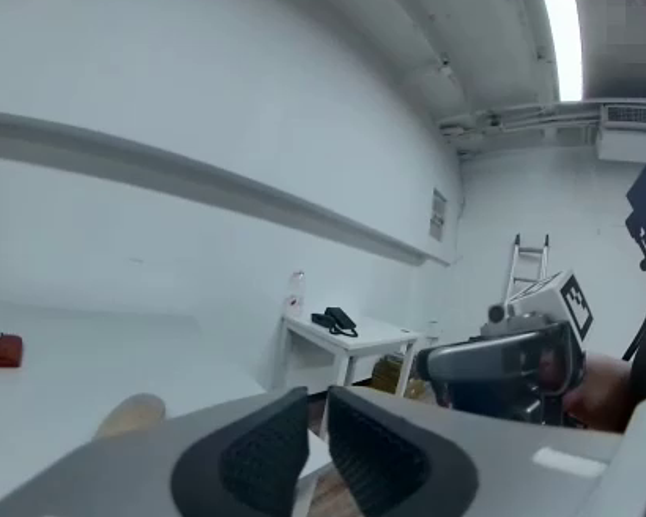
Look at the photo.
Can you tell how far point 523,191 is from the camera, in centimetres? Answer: Estimated at 239.3 centimetres.
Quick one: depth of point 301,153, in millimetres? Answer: The depth is 1314 millimetres.
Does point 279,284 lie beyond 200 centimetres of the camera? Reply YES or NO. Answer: NO.
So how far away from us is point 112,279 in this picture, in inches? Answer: Approximately 33.7 inches.
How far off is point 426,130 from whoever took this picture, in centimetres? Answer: About 227.8 centimetres from the camera.
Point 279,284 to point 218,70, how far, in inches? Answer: Roughly 47.8 inches in a straight line.
